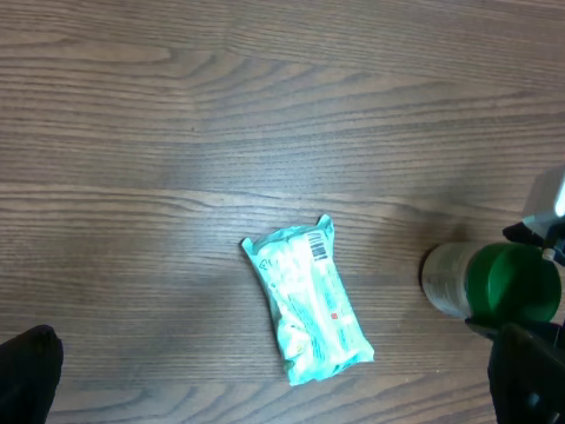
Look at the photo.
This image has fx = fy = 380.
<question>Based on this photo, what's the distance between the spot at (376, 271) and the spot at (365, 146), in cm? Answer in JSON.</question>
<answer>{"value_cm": 11.6}</answer>
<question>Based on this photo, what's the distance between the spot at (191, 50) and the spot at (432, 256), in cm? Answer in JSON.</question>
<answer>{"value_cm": 28.5}</answer>
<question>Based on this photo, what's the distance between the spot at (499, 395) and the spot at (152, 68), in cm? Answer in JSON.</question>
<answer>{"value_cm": 32.5}</answer>
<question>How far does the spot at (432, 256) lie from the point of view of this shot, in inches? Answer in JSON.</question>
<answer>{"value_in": 14.1}</answer>
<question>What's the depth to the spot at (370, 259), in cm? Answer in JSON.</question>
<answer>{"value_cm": 35.6}</answer>
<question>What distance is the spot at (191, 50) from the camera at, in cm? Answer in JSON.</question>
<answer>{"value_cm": 32.9}</answer>
